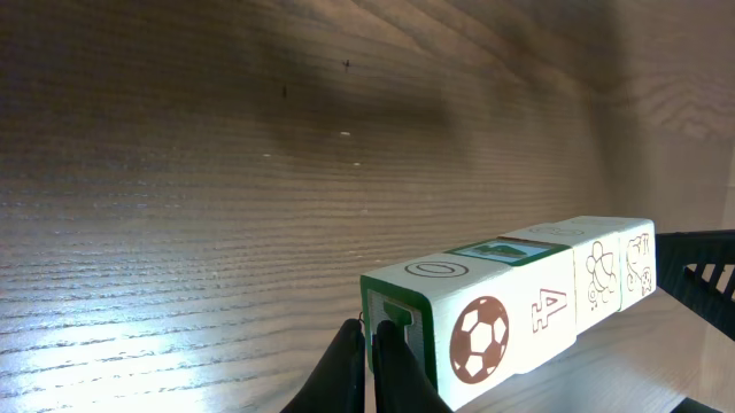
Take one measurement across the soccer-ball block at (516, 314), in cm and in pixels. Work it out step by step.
Physical size ≈ 4.2 cm
Edges: (495, 237), (531, 370)
Apparent size = √((531 - 495)² + (370 - 237)²) = 138 px
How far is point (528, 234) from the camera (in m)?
0.13
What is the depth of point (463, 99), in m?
0.25
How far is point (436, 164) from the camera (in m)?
0.24
